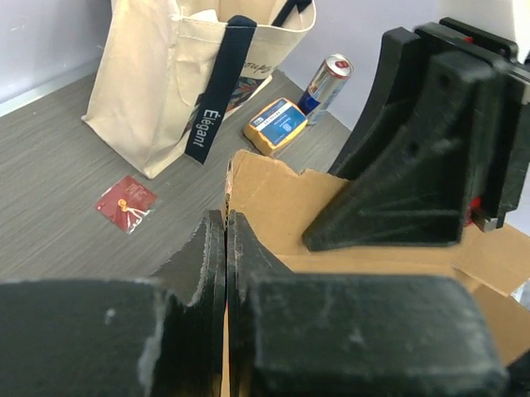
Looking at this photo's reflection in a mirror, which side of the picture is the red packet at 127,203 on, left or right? right
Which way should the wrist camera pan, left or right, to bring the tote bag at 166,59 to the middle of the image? left
